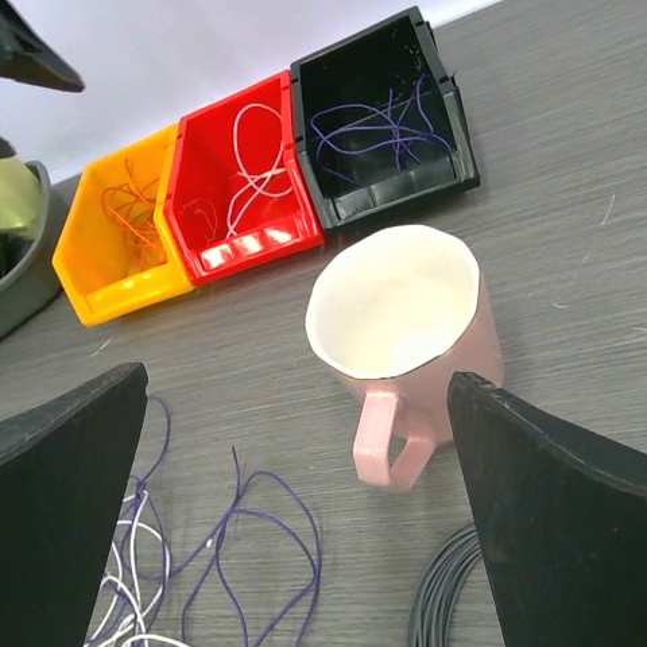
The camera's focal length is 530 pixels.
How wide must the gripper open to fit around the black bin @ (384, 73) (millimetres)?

about 121 millimetres

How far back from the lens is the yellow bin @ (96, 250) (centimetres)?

about 51.5 centimetres

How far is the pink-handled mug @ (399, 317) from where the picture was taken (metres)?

about 0.284 metres

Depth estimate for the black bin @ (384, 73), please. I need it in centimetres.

about 47.4 centimetres

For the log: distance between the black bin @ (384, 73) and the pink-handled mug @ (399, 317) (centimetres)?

about 29.4 centimetres

